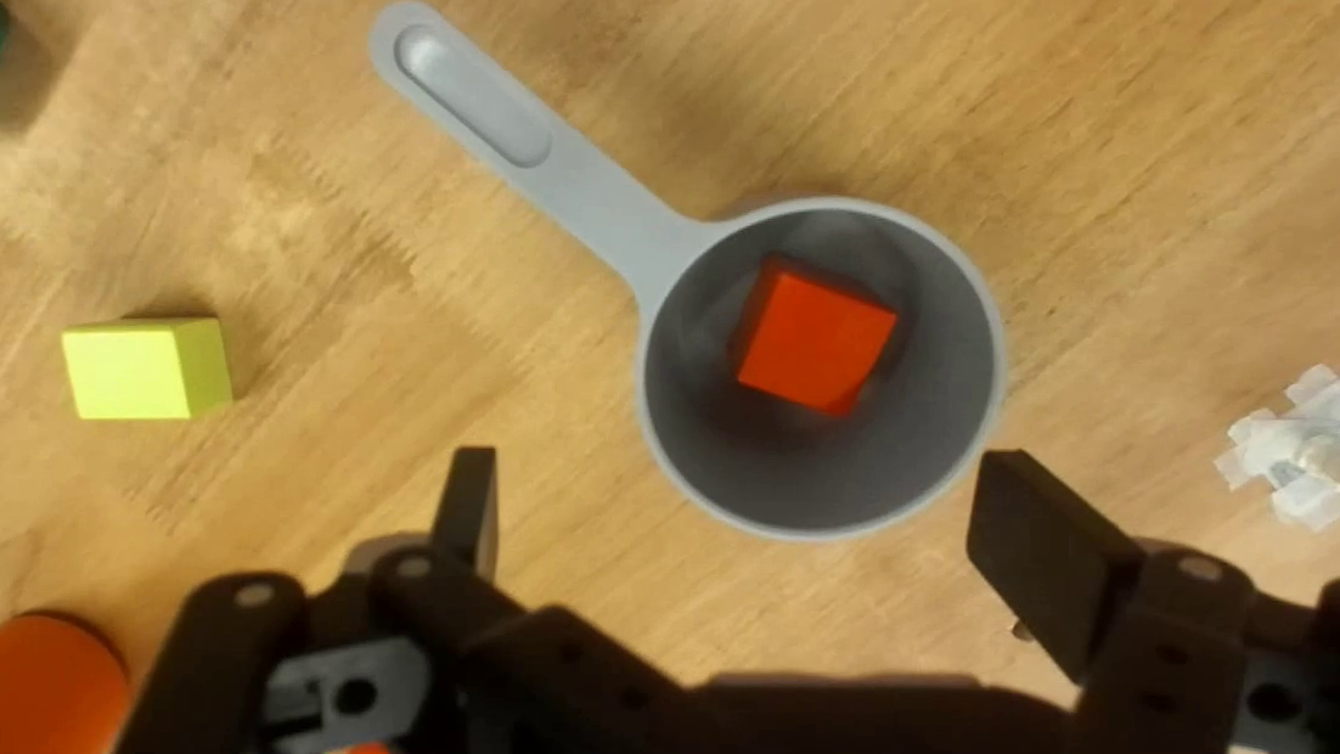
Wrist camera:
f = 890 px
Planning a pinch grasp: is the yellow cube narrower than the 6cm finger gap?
yes
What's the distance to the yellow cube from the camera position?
25.6cm
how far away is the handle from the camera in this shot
19.9cm
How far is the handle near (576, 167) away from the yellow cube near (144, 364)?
14.2cm
